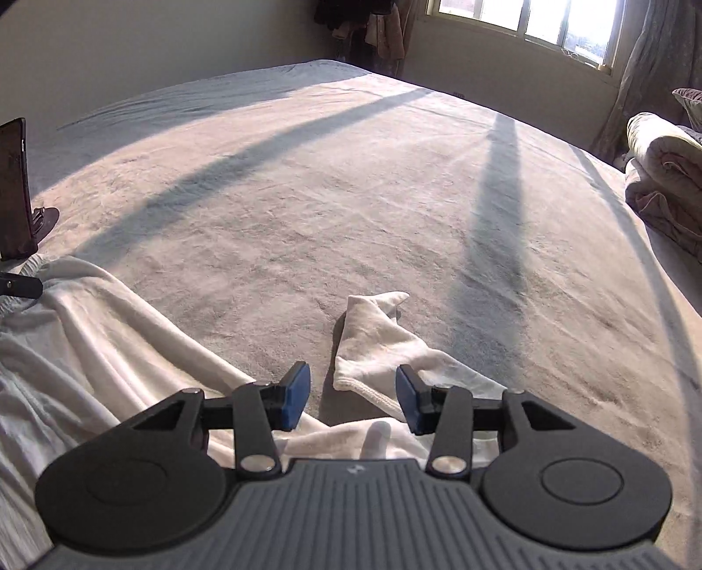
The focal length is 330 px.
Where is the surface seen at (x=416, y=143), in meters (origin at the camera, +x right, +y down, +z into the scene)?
(0.115, -0.272, 0.550)

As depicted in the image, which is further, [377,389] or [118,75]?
[118,75]

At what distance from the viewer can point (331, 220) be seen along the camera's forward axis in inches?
12.63

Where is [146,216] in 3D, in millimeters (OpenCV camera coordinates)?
(-224, -81, 295)

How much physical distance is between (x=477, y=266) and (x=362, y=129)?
0.406 m

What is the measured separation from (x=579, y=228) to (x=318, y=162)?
1.346 ft

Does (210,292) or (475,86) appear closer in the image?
(210,292)

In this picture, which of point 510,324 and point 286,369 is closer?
point 286,369

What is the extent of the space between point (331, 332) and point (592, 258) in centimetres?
36.9

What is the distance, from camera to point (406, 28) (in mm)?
1791

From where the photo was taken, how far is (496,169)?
20.49 inches

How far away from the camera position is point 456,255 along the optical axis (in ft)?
1.005

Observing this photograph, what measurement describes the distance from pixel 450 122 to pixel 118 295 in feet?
2.646

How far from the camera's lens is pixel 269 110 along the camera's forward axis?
62.0 centimetres

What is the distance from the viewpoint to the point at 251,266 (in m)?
0.259

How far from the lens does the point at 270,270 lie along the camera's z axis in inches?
10.20

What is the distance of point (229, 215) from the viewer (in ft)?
1.013

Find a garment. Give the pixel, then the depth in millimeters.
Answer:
[377, 346], 204 millimeters
